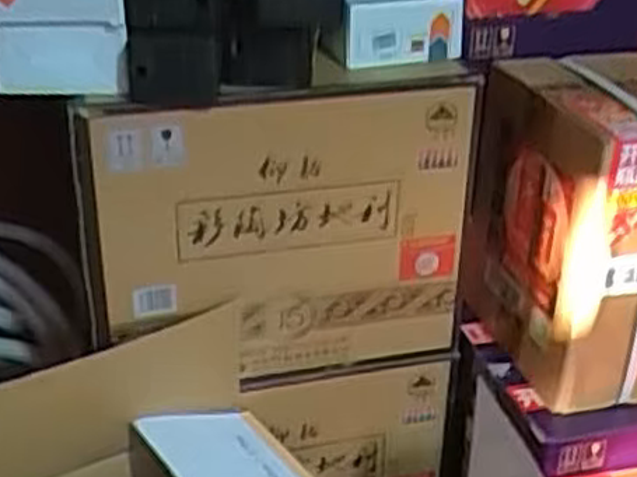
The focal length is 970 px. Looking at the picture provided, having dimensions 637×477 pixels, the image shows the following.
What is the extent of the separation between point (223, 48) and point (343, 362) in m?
0.36

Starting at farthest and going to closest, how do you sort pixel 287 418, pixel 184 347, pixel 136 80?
pixel 287 418, pixel 184 347, pixel 136 80

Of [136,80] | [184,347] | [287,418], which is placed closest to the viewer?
[136,80]

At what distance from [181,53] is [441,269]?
0.35 meters

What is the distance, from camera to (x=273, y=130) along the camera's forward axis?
2.856 ft

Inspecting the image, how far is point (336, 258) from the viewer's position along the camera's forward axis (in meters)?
0.96

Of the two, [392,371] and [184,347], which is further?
[392,371]

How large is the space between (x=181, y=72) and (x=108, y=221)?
0.15 metres

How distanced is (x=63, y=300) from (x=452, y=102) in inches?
24.76

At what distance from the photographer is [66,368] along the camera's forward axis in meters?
0.85

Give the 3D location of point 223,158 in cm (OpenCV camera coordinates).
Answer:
(-8.5, -7.1, 86.5)

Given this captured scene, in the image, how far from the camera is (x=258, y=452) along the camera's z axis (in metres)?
0.94

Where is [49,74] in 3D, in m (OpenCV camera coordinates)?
(-0.227, -0.138, 0.821)

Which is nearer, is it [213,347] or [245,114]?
[245,114]

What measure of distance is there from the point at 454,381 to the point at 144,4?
1.749ft

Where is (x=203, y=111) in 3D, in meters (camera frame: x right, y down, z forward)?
(-0.098, -0.109, 0.831)

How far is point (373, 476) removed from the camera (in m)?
1.11

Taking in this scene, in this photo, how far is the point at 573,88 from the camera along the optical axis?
0.92 m

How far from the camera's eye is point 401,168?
93.7cm

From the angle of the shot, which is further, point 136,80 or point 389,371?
point 389,371

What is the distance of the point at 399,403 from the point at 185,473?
0.30 metres

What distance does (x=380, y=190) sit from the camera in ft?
3.09

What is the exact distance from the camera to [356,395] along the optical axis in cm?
105.4
